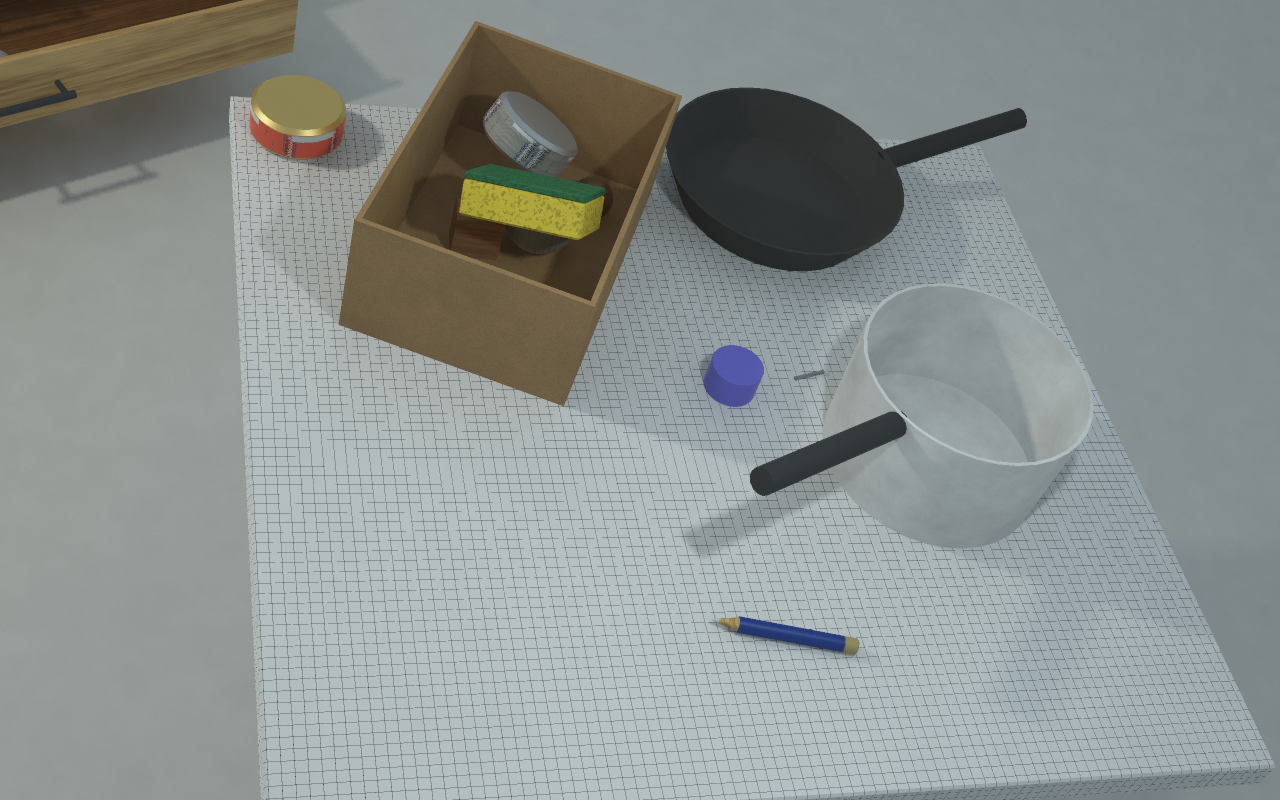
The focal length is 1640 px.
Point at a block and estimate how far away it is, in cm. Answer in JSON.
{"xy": [474, 235], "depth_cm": 143.3}
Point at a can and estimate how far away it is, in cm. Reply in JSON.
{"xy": [529, 134], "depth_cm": 141.7}
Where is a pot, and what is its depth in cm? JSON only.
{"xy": [959, 397], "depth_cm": 148.3}
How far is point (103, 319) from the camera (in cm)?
215.6
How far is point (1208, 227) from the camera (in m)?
2.89
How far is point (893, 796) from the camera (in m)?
1.20
